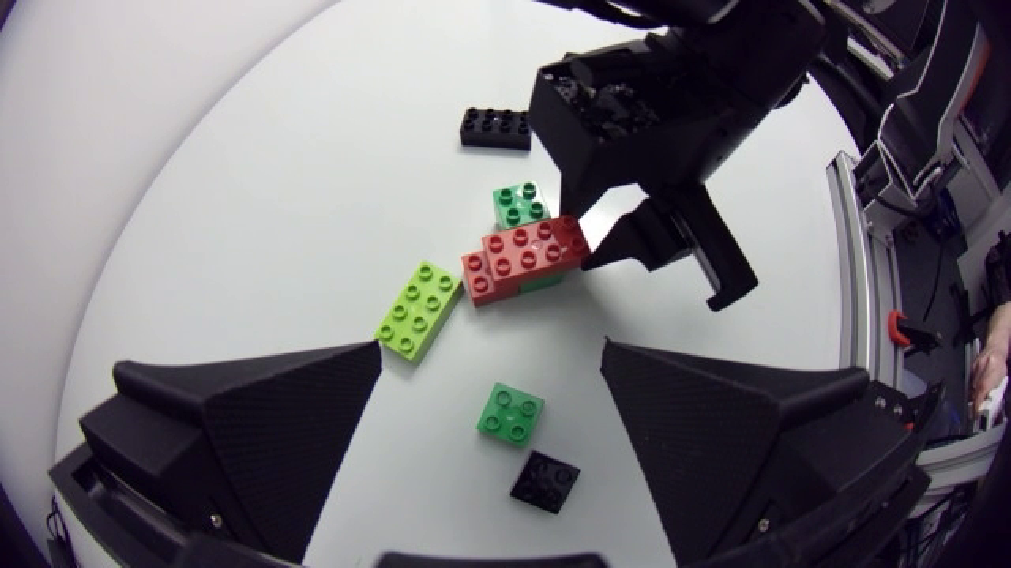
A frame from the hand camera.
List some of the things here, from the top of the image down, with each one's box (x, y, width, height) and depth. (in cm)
- black toy brick: [460, 107, 71, 44], 29.7 cm
- green toy brick: [493, 181, 57, 49], 25.0 cm
- red toy brick: [482, 216, 107, 73], 21.9 cm
- red toy brick: [461, 251, 59, 55], 22.6 cm
- lime green toy brick: [374, 262, 87, 101], 22.7 cm
- lime green toy brick: [477, 383, 68, 64], 19.5 cm
- black toy brick: [510, 451, 70, 63], 17.5 cm

